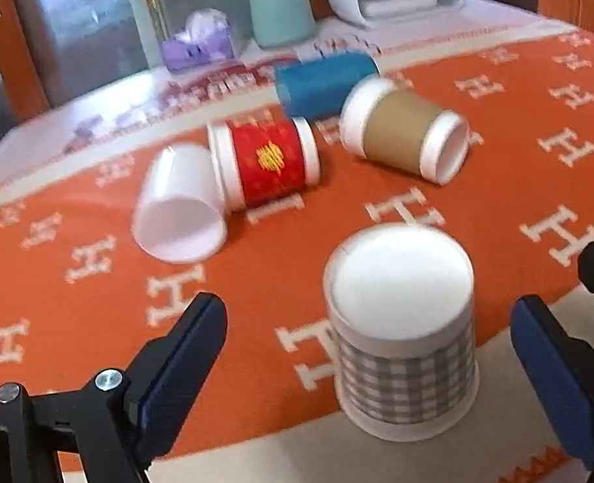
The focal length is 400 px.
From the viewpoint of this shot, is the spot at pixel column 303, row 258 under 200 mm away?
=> No
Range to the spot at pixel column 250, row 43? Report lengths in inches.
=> Around 28.3 in.
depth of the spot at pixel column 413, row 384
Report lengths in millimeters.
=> It's roughly 139 mm from the lens.
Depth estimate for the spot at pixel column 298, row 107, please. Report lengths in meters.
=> It's roughly 0.389 m from the lens.
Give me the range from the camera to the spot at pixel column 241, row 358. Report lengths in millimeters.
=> Looks like 228 mm.
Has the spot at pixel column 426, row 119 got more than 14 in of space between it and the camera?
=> No
